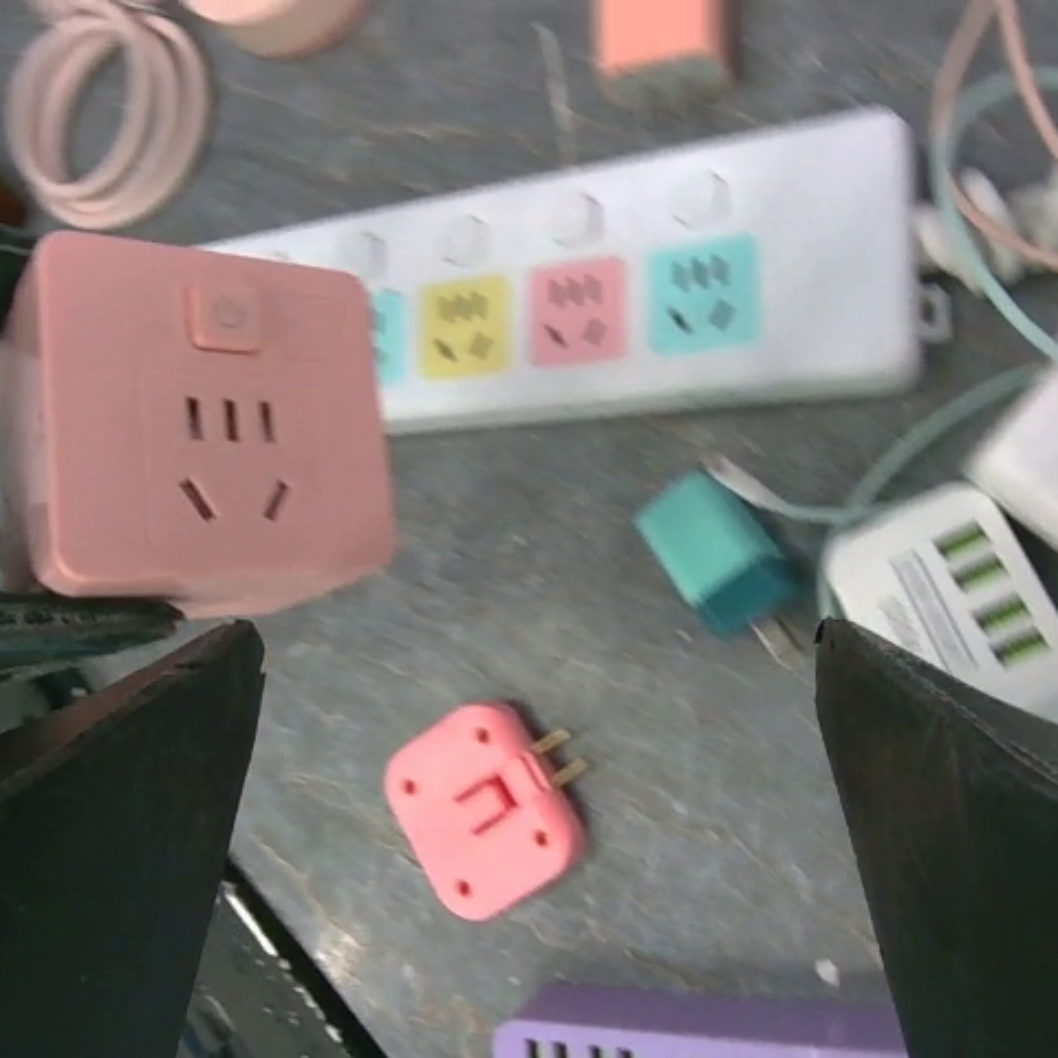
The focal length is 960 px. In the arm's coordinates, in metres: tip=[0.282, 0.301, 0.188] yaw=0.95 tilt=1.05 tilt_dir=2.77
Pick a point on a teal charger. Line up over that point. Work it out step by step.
Teal charger: pixel (721, 556)
Where the gripper would land: (761, 641)
Gap right in the image ≈ -0.002 m
Gap up in the image ≈ 0.024 m
Image right, in the arm's axes = (cos(yaw), sin(yaw)) = (cos(0.95), sin(0.95)) = (0.582, 0.813)
Image up, in the arm's axes = (-sin(yaw), cos(yaw)) = (-0.813, 0.582)
Move = gap right × image right + gap up × image up = -0.002 × (0.582, 0.813) + 0.024 × (-0.813, 0.582) = (-0.021, 0.012) m
Target = tip + move = (0.282, 0.301) + (-0.021, 0.012) = (0.261, 0.313) m
Length of the move = √((-0.021)² + 0.012²) = 0.024 m
Lined up before the move (within 0.02 m)? 0.024 ≥ 0.02, so no
